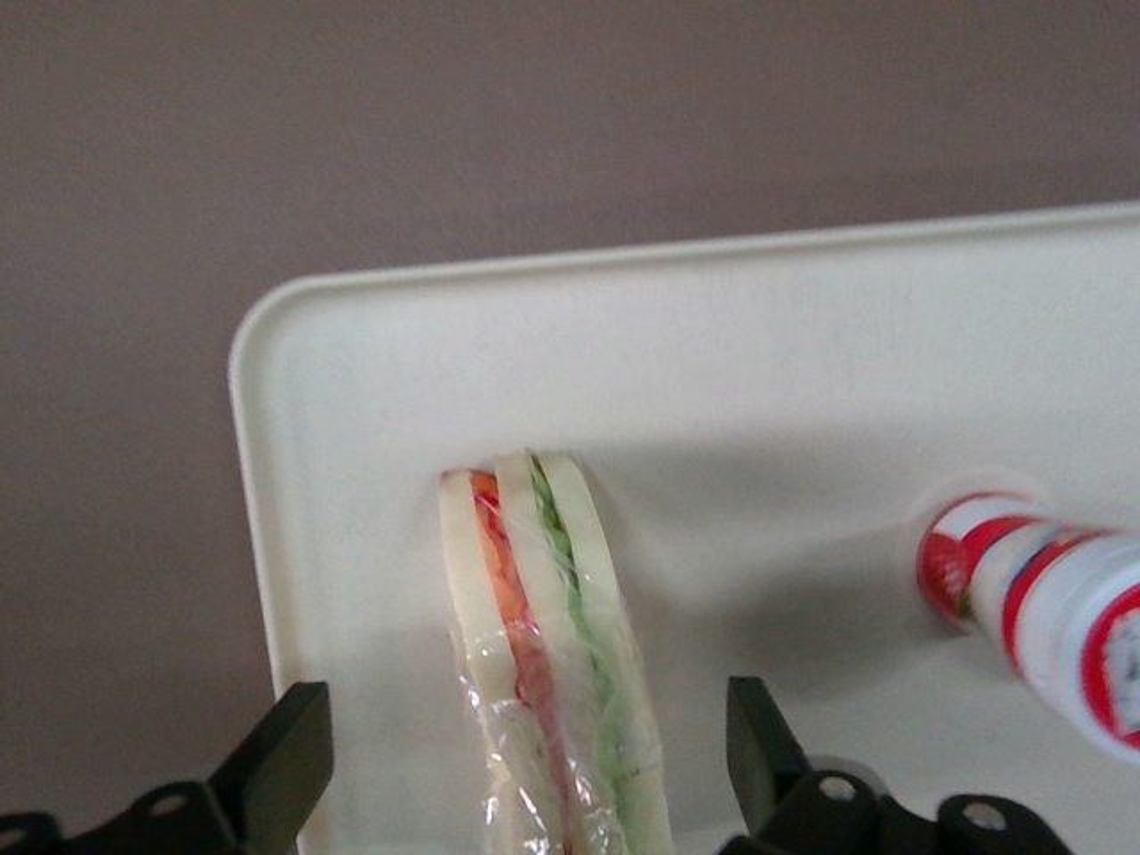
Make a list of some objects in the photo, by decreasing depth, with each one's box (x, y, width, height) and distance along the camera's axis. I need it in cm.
white tray: [232, 205, 908, 650], 23.8 cm
wrapped sandwich: [440, 454, 233, 401], 19.1 cm
red and white bottle: [917, 493, 223, 269], 16.7 cm

